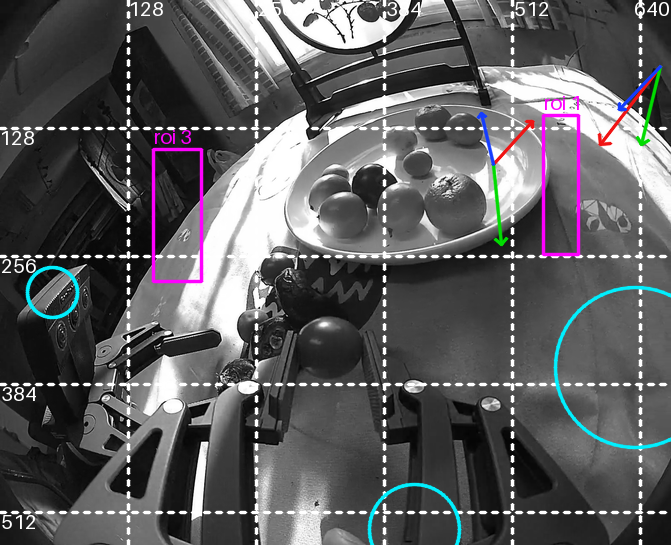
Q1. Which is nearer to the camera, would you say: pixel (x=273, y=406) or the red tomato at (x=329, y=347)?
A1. pixel (x=273, y=406)

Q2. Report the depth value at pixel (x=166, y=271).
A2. approx. 411 mm

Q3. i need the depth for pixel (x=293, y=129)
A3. approx. 596 mm

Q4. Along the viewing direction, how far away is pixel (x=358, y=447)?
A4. approx. 118 mm

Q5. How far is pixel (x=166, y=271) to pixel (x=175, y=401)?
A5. approx. 434 mm

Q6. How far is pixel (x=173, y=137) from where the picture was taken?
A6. approx. 1329 mm

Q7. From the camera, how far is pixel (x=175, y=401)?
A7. approx. 65 mm

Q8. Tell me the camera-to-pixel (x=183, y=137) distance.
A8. approx. 1321 mm

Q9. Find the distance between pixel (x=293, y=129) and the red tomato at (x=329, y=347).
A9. approx. 642 mm

